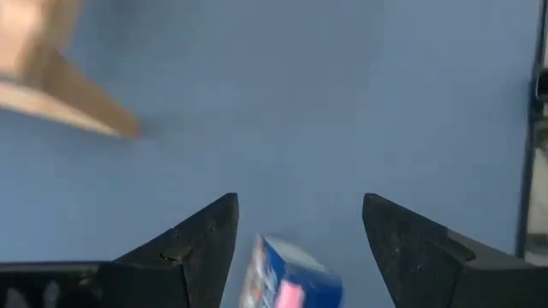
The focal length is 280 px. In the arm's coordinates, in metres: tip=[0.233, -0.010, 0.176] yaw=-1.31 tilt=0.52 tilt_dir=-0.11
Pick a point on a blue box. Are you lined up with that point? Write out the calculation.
Blue box: at (289, 282)
Spot straight below the gripper: (251, 199)
Error right in the picture ≈ 0.011 m
Error up in the picture ≈ -0.048 m
Picture right, in the arm's axes = (cos(yaw), sin(yaw)) = (cos(-1.31), sin(-1.31)) = (0.258, -0.966)
Picture up, in the arm's axes = (-sin(yaw), cos(yaw)) = (0.966, 0.258)
Move = error right × picture right + error up × picture up = 0.011 × (0.258, -0.966) + (-0.048) × (0.966, 0.258) = (-0.044, -0.023) m
New position = tip + move = (0.233, -0.010) + (-0.044, -0.023) = (0.189, -0.033) m
Length of the move = √((-0.044)² + (-0.023)²) = 0.050 m
Lined up (within 0.02 m)? 0.050 ≥ 0.02, so no
